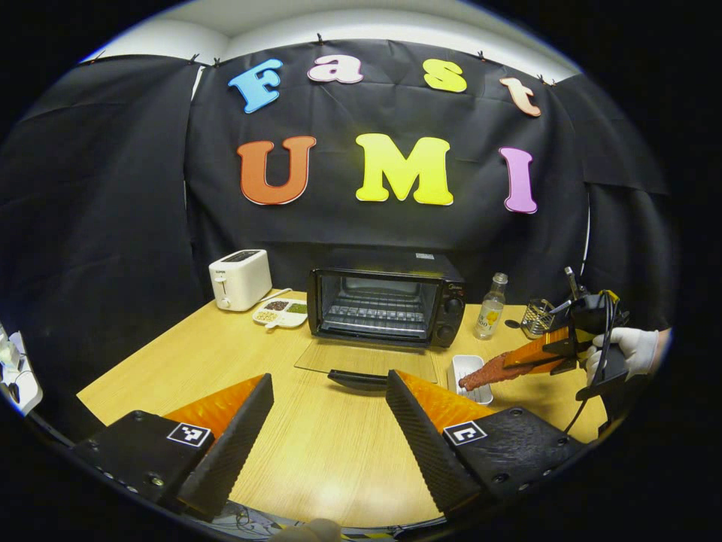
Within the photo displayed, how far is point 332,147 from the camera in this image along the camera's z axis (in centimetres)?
71.6

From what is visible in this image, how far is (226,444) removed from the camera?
0.189 ft

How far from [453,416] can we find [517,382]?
43.1 cm

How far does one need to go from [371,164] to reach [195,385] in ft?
2.75

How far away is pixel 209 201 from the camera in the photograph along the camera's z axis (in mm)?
720

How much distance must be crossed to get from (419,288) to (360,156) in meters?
0.52

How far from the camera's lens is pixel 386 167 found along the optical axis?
2.387 ft

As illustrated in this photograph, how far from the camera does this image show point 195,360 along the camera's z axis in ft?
1.26

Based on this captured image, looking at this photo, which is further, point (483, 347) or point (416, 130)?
point (416, 130)

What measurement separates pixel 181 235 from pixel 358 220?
25.84 inches

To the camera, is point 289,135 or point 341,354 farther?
point 289,135

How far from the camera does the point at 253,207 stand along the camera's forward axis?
2.518 ft

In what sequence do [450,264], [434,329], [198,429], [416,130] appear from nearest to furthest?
[198,429]
[434,329]
[450,264]
[416,130]

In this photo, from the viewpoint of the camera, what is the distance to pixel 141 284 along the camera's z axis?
1.888 ft

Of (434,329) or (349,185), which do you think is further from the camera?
(349,185)

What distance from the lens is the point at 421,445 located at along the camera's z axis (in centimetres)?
7.6

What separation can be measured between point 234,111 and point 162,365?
3.279 ft

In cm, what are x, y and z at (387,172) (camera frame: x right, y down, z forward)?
(9.6, -37.1, 73.2)

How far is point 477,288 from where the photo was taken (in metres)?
0.80

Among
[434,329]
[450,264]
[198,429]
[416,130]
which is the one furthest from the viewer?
[416,130]

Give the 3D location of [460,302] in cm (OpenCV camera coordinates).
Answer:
(19.6, 6.7, 43.8)

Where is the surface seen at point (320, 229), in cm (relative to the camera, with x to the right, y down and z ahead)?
(-13.2, -15.9, 78.3)

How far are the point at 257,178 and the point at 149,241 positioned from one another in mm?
470
